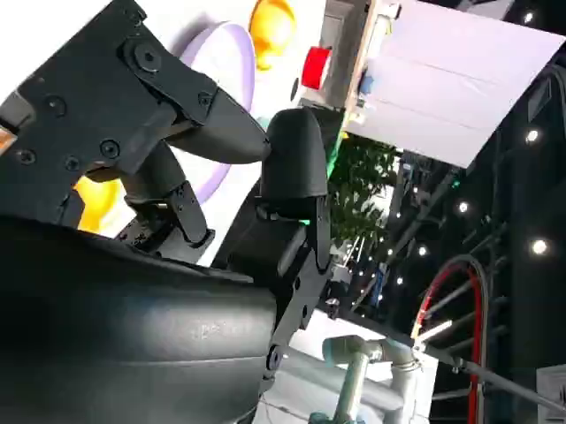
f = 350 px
the point at <163, 208> to the point at <314, 185> dist (m): 0.058
the point at <314, 185> depth (m): 0.137
range the point at <293, 202> to the point at <153, 164> (m): 0.053
the point at <163, 208> distance to camera (m): 0.129
camera-to-point at <153, 164> distance (m): 0.119
camera-to-point at <293, 202> distance (m): 0.137
the point at <286, 192> camera range (m): 0.137
